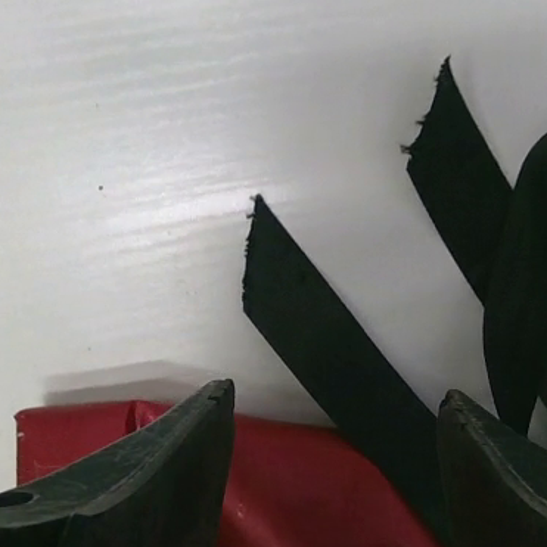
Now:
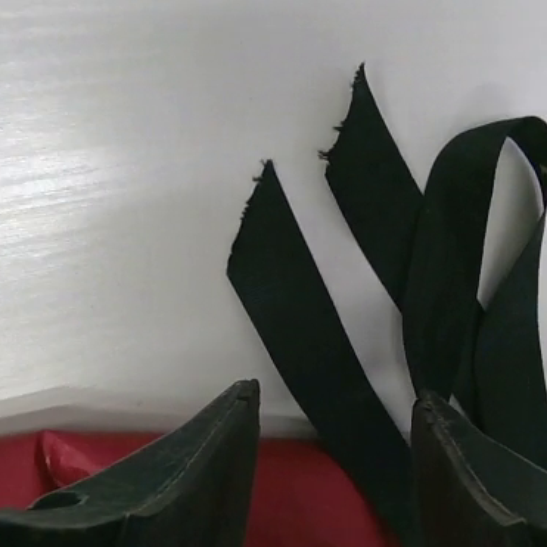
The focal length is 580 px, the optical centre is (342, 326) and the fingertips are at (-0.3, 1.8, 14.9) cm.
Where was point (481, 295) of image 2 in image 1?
out of view
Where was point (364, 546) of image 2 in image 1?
[423, 545]
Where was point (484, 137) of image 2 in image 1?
out of view
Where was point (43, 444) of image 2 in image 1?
[135, 412]
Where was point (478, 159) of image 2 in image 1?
out of view
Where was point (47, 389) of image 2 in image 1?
[147, 362]
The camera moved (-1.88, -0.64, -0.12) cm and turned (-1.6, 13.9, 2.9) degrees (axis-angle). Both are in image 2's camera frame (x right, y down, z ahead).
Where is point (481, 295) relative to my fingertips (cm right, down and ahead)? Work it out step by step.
Same point in image 1: out of view, so can't triangulate
Depth ≈ 19.0 cm
Right of the camera = (x - centre x) * depth / focal length = (481 - 342) * 19.0 / 580 = 4.6 cm
Down from the camera = (y - centre y) * depth / focal length = (295 - 326) * 19.0 / 580 = -1.0 cm
Offset = (right, down, depth) - fingertips = (4.6, -1.0, 19.0) - (-0.3, 1.8, 14.9) = (4.9, -2.8, 4.1) cm
Between the fingers? no
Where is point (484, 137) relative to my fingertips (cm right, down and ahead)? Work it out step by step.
Same point in image 1: out of view, so can't triangulate
Depth ≈ 16.8 cm
Right of the camera = (x - centre x) * depth / focal length = (484 - 342) * 16.8 / 580 = 4.1 cm
Down from the camera = (y - centre y) * depth / focal length = (137 - 326) * 16.8 / 580 = -5.5 cm
Offset = (right, down, depth) - fingertips = (4.1, -5.5, 16.8) - (-0.3, 1.8, 14.9) = (4.4, -7.3, 1.9) cm
Between the fingers? no
